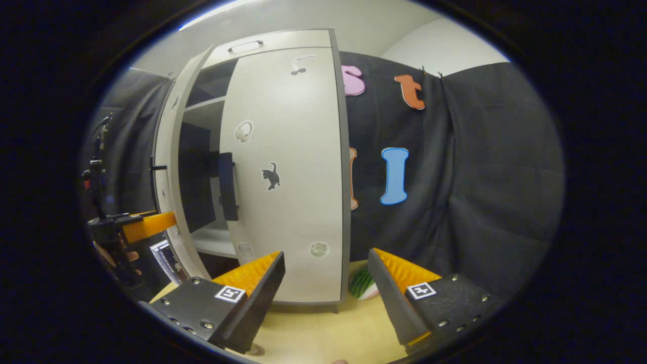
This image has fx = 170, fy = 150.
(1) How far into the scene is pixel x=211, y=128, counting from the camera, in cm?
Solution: 50.2 cm
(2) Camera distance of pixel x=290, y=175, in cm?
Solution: 29.8 cm
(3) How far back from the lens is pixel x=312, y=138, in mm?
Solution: 291 mm
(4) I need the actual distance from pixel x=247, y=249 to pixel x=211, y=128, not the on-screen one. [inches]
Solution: 21.8 in
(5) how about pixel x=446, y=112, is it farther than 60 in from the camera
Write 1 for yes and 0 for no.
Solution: 0
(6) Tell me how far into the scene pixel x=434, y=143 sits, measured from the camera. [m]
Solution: 0.679 m
